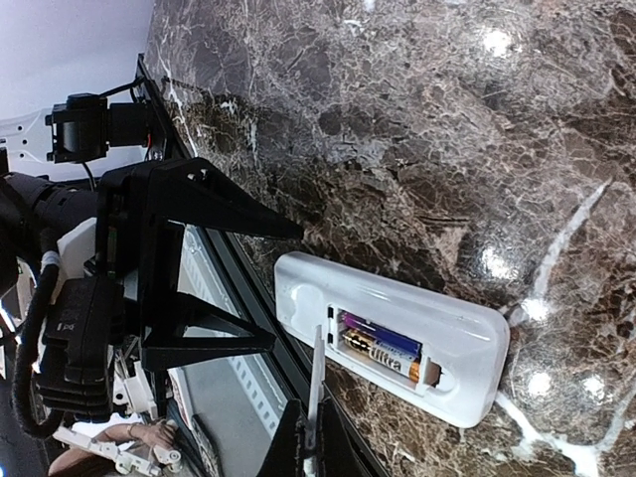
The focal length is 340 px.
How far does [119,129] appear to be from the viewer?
0.387 metres

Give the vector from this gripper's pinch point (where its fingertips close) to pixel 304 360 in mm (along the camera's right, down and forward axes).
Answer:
(-3, 28, 121)

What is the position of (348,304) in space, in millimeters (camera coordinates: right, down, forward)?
(17, 28, 145)

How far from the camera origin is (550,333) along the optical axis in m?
0.093

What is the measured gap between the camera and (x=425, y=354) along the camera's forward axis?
0.372 feet

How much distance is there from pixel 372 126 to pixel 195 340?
0.146 meters

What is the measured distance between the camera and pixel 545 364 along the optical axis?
95 mm

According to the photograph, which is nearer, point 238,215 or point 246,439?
point 238,215

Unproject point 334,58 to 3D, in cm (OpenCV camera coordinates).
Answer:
(1.3, -9.1, 15.4)

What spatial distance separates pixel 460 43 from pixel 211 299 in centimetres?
30.3

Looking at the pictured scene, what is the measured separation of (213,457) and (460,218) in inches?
20.90

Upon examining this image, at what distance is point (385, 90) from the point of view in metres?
0.134

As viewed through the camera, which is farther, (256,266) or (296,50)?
(256,266)

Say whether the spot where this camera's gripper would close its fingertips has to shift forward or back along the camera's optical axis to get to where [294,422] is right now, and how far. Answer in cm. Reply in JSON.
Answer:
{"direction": "back", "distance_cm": 1.7}

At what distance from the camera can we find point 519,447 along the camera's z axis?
0.334 feet

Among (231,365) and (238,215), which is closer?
(238,215)

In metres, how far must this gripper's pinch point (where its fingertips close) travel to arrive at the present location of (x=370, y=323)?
0.054

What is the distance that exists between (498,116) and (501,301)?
65 millimetres

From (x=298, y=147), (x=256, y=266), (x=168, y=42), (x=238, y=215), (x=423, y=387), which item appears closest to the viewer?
(x=423, y=387)

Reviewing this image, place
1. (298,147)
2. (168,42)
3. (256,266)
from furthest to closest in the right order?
(168,42)
(256,266)
(298,147)

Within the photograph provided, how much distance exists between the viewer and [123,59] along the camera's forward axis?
501 mm

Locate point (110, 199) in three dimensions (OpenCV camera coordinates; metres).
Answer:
(-0.095, -0.019, 0.145)

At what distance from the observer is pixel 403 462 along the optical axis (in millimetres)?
154

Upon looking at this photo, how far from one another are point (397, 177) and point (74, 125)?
39.3 cm

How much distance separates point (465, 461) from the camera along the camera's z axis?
123 millimetres

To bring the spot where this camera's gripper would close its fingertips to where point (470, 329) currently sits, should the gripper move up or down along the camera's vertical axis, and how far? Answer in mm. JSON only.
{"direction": "up", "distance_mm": 22}

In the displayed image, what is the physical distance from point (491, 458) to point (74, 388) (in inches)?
6.36
